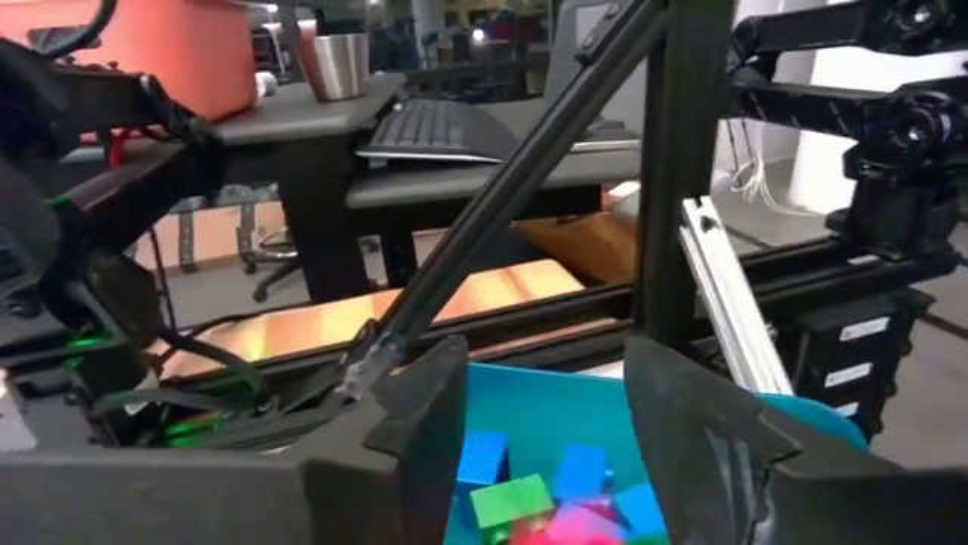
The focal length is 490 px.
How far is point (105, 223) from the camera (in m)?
0.24
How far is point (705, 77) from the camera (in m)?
0.27
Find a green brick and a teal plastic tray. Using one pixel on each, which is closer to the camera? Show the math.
Green brick: at (508, 501), depth ≈ 20.3 cm
Teal plastic tray: at (555, 409), depth ≈ 22.9 cm
Compare the depths: 20.3 < 22.9
Closer: green brick
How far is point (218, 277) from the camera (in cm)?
247.1
